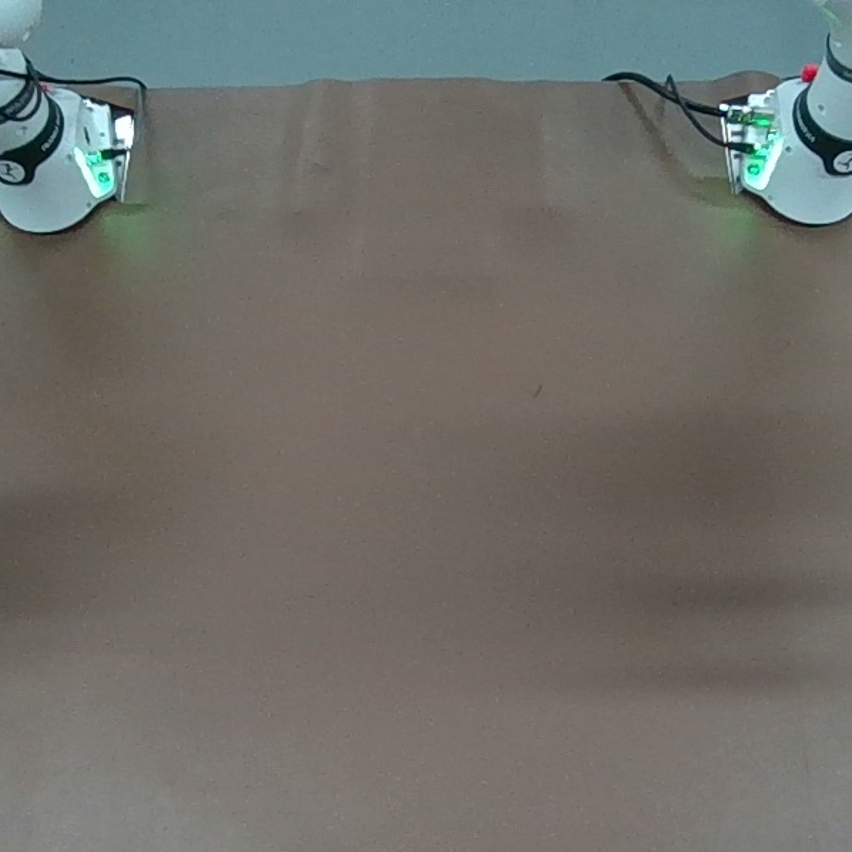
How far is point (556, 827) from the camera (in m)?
1.01
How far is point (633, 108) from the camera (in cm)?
134.9
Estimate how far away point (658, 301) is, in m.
1.24
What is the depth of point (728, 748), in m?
1.04
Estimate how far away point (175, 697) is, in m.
1.07
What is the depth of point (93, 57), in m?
2.47
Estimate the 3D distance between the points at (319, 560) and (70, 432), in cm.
36.7
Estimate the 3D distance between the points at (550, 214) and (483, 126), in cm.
17.5
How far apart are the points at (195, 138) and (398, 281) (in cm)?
38.6
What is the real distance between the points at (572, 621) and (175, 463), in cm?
52.5
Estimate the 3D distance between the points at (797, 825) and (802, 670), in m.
0.17
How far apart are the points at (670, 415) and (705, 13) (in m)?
1.80
